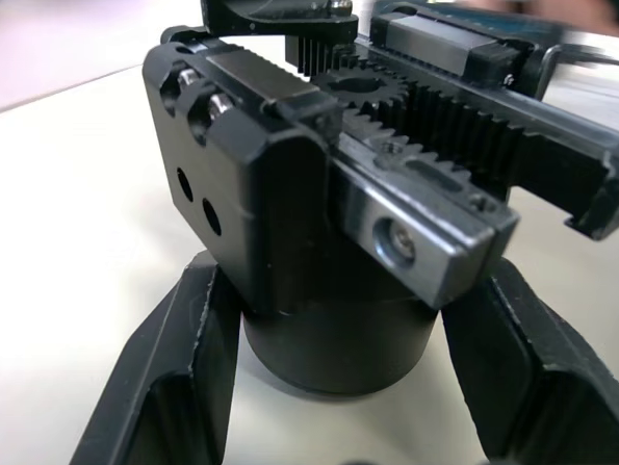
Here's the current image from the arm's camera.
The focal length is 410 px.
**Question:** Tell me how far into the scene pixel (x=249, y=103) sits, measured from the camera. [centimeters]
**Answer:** 5.7 centimeters

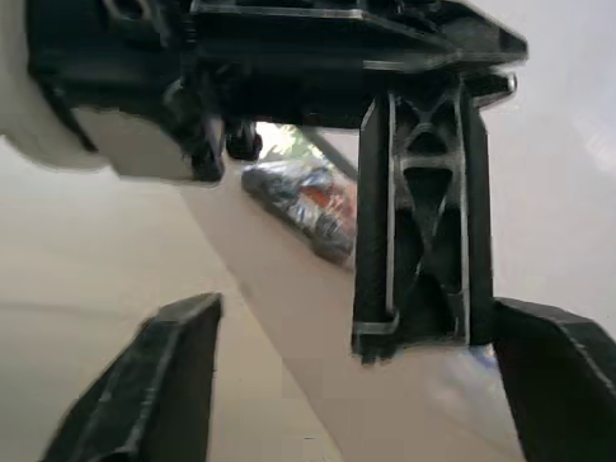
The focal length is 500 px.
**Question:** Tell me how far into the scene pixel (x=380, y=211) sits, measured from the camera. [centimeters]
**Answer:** 9.2 centimeters

